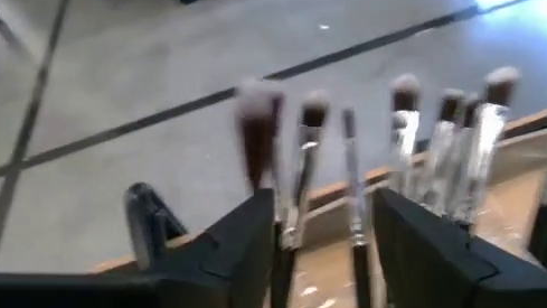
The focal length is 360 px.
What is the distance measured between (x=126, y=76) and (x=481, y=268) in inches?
84.50

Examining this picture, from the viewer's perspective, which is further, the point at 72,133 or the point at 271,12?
the point at 271,12

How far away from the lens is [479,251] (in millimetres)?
67

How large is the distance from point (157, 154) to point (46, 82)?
1102 millimetres

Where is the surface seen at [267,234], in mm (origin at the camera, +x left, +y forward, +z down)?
(1, 94, 21)

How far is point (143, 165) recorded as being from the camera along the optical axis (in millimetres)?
1522

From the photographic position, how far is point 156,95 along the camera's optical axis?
5.962 feet

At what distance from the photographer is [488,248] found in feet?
0.225

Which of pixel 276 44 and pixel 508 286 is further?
pixel 276 44

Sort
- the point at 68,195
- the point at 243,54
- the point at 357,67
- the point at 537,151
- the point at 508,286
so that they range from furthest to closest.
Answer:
the point at 243,54 → the point at 357,67 → the point at 68,195 → the point at 537,151 → the point at 508,286

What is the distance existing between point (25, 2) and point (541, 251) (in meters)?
3.850

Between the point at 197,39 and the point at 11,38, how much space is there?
155.5 cm

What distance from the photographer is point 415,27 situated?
177.0 centimetres

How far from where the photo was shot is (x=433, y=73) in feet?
5.047

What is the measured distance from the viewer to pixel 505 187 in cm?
21.0

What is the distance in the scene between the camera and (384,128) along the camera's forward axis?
1392 millimetres

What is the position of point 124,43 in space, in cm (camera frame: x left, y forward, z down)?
(91.9, 223.9, -68.5)

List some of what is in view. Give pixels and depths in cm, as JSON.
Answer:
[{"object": "standing brushes", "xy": [449, 151], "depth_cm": 12.9}]
